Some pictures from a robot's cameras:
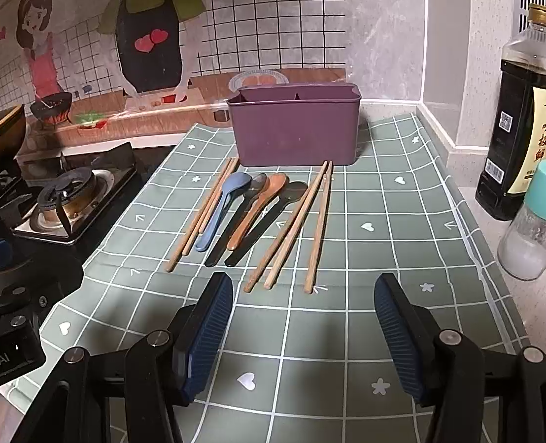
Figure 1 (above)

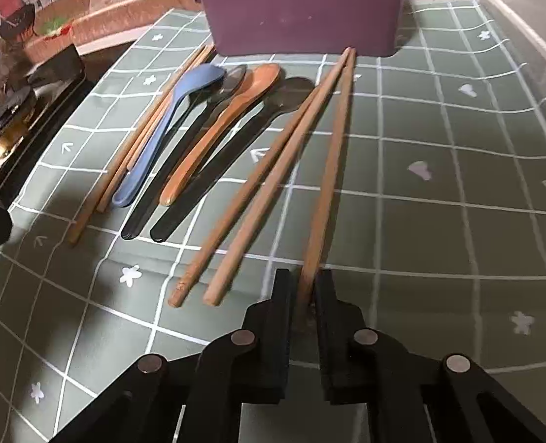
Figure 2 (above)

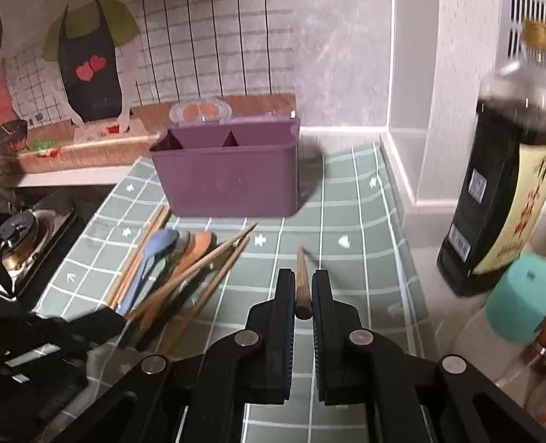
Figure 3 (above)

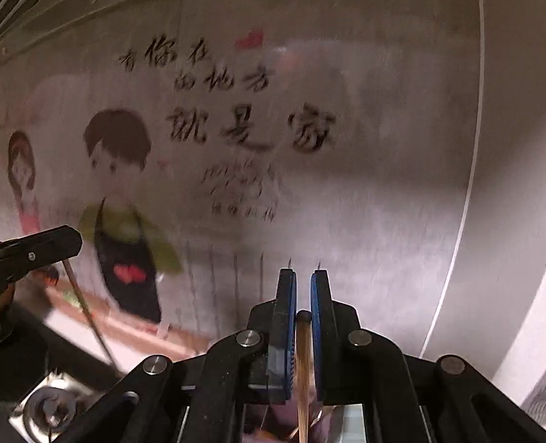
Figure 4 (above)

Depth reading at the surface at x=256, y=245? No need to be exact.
0.43 m

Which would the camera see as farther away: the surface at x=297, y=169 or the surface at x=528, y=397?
the surface at x=297, y=169

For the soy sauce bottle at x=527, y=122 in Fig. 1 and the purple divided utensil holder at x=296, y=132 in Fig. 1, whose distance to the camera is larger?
the purple divided utensil holder

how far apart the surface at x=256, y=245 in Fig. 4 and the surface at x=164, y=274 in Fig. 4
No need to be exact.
0.19 m

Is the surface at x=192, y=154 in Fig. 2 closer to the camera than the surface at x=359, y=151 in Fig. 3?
yes

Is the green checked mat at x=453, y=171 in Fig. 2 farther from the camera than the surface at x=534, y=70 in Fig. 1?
no

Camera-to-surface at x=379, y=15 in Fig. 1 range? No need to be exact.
0.41 m

